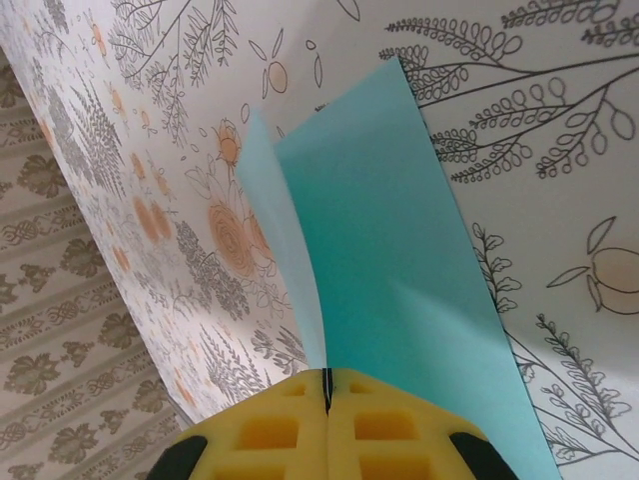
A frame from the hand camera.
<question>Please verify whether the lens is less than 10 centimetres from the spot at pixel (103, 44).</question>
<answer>No.</answer>
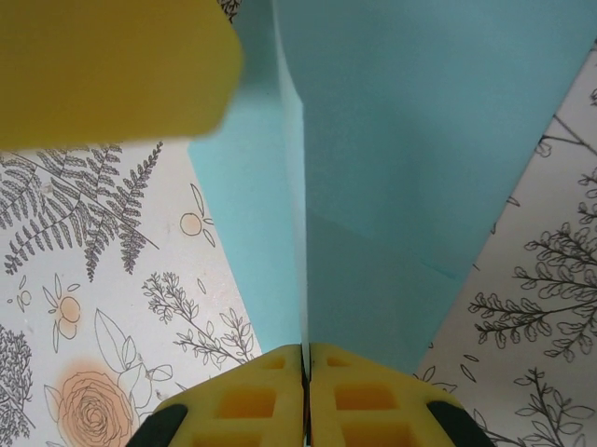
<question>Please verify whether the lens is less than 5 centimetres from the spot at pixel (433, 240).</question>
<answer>No.</answer>
